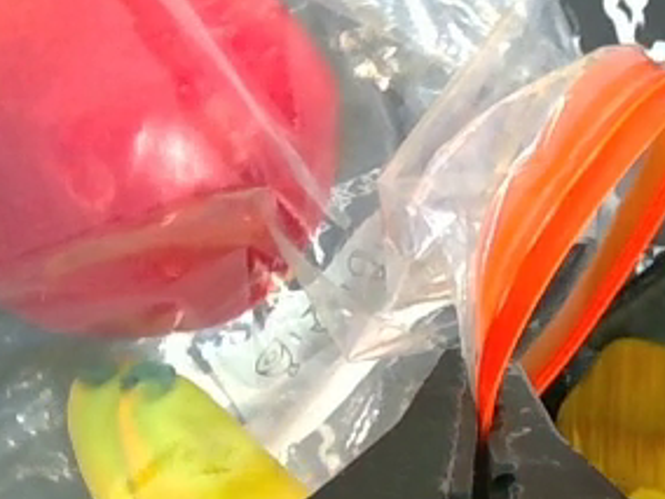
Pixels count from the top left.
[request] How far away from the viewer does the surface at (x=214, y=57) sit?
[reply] 0.168 meters
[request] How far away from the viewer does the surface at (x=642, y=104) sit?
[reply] 0.148 meters
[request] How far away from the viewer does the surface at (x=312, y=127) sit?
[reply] 0.182 meters
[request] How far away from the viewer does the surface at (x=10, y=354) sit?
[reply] 0.212 meters
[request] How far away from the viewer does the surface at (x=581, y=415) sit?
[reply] 0.254 meters
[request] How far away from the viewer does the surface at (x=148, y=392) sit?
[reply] 0.209 meters
